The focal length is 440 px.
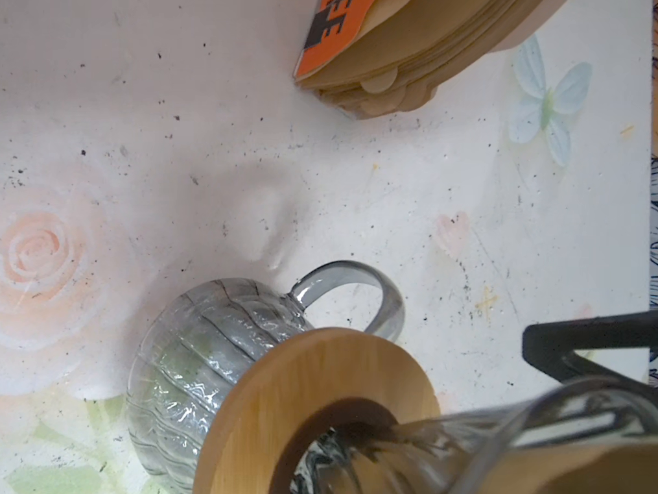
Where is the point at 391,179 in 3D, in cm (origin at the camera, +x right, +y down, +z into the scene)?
(3.6, -4.1, 31.7)

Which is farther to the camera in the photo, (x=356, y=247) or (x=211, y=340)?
(x=356, y=247)

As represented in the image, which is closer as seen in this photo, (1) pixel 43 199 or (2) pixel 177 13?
(1) pixel 43 199

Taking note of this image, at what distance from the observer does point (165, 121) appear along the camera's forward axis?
8.39 inches

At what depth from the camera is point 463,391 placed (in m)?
0.379

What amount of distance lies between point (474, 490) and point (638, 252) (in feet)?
1.728

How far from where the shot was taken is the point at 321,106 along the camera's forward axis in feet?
0.908

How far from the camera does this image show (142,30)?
8.01 inches

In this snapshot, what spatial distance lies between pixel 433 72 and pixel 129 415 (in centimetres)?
22.9

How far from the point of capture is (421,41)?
24.7 cm

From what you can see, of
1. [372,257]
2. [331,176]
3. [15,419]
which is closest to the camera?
[15,419]

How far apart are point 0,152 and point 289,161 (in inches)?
6.08

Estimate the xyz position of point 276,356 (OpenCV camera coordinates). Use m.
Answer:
(-0.017, 0.032, 0.139)

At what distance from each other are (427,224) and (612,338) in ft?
0.552

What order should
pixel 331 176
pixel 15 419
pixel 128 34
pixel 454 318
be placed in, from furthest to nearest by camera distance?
pixel 454 318 > pixel 331 176 > pixel 128 34 > pixel 15 419

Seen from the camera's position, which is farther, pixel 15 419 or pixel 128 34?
pixel 128 34

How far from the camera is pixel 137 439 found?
0.188 meters

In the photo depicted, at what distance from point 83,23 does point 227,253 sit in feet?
0.419

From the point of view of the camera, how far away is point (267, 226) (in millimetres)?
255

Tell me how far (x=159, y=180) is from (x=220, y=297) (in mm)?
65

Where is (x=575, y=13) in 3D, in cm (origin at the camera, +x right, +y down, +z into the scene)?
(18.9, -17.6, 44.0)

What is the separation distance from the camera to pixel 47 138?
17.6cm

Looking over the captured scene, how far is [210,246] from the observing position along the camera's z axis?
0.232 metres
